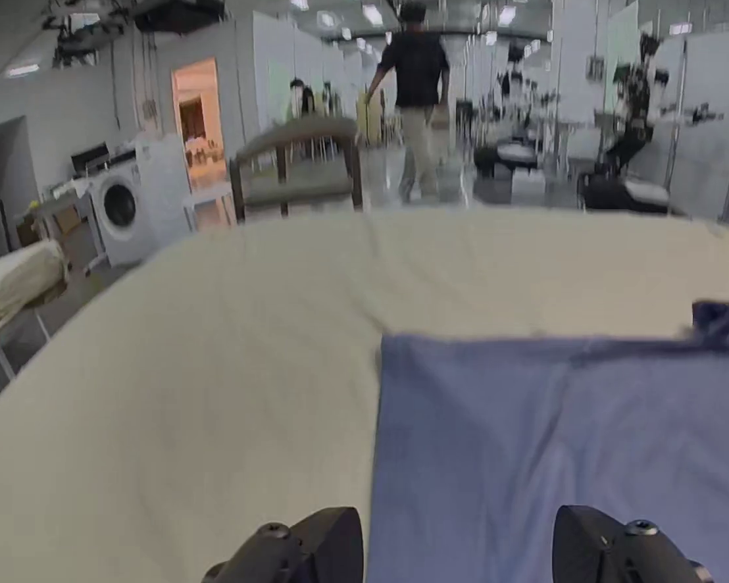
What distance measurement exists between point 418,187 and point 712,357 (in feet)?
12.19

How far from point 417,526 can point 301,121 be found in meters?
2.06

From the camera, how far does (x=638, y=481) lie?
0.23 meters

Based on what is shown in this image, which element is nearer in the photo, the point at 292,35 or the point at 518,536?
the point at 518,536

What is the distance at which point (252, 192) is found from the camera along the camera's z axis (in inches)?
68.89

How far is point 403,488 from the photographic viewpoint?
28.0cm

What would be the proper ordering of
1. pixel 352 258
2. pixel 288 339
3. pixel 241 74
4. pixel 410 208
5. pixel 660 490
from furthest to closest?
1. pixel 241 74
2. pixel 410 208
3. pixel 352 258
4. pixel 288 339
5. pixel 660 490

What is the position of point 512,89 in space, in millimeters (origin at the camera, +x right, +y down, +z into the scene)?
(1425, -2217, 3439)

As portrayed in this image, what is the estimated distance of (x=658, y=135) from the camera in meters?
2.78

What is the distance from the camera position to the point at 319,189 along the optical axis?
163.4 cm

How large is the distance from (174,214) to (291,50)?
5.71 meters

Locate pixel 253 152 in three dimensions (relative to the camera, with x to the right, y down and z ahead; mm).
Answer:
(-568, -684, 1764)

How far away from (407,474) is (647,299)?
0.50 m

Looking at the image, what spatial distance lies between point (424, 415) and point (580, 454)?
0.16 metres

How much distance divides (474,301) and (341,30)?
26.100ft

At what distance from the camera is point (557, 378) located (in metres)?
0.36

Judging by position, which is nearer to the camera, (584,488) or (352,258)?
(584,488)

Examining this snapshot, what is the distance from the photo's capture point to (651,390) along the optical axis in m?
0.32

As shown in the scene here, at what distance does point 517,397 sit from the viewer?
0.35m

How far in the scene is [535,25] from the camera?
572.3cm

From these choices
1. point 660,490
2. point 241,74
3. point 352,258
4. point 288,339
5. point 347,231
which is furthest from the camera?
point 241,74

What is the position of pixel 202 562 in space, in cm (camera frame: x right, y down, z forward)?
(-14.8, 20.9, 23.9)

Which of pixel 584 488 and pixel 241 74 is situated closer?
pixel 584 488
